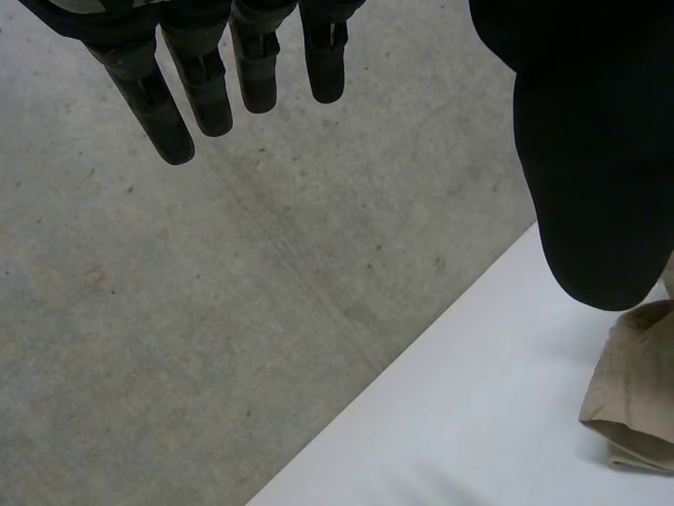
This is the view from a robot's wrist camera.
camera to the spot at pixel column 605, row 341 distance pls
Measure in centimetres. 37.9
Is the spot at pixel column 97, row 368 more in the foreground than the spot at pixel column 547, row 319? (yes/no) no
Need the farther of the spot at pixel column 541, row 293 and the spot at pixel column 478, row 57 from the camera. spot at pixel column 478, row 57
Need depth of the spot at pixel column 489, row 276 from the camera. Measure in centimetres. 74.9
How far is the spot at pixel column 541, row 293 to the spot at pixel column 478, row 57, in centimetres? 56.0
How far back from the lens is the spot at pixel column 373, row 334, in centimetres? 71.5
